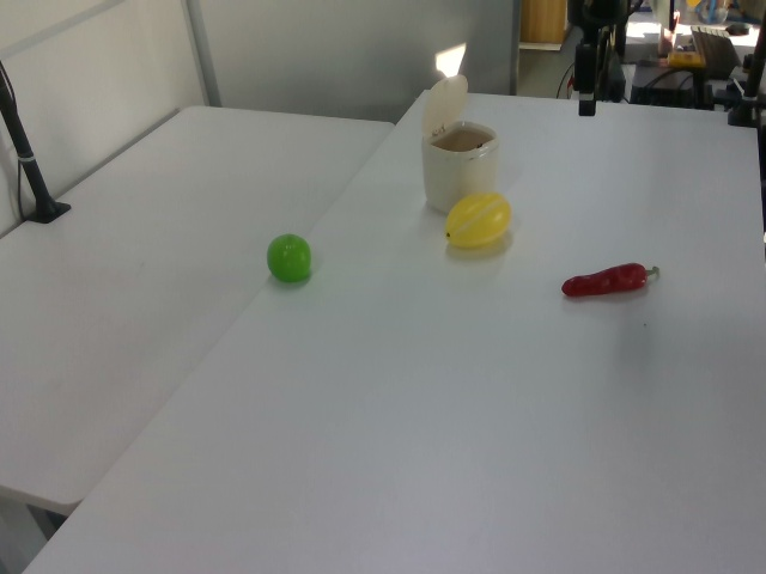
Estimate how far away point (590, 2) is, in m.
0.92
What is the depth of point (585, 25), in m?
0.93
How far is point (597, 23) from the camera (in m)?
0.93
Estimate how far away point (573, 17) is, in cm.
94.2
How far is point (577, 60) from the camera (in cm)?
93.2
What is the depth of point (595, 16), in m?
0.92
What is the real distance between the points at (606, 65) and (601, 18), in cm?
12.2
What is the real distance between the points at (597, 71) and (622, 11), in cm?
7.7
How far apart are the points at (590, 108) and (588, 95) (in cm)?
1.9
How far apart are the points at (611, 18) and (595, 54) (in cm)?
5.1
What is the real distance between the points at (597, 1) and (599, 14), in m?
0.02
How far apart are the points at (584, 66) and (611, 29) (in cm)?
12.9
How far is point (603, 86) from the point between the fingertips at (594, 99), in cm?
4.2
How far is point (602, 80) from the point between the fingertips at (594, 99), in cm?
4.3
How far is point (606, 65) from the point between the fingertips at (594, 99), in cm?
5.4
